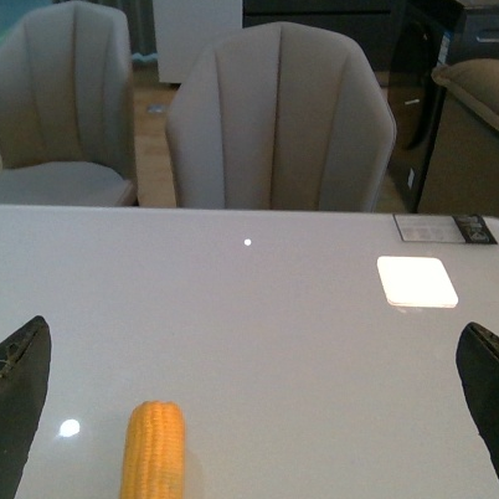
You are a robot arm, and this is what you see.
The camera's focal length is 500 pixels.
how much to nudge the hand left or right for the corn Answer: Best guess: 2.2 inches left.
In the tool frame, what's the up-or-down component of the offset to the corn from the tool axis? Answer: You need 11.1 inches down.
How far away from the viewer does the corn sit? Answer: 15.1 inches or so.
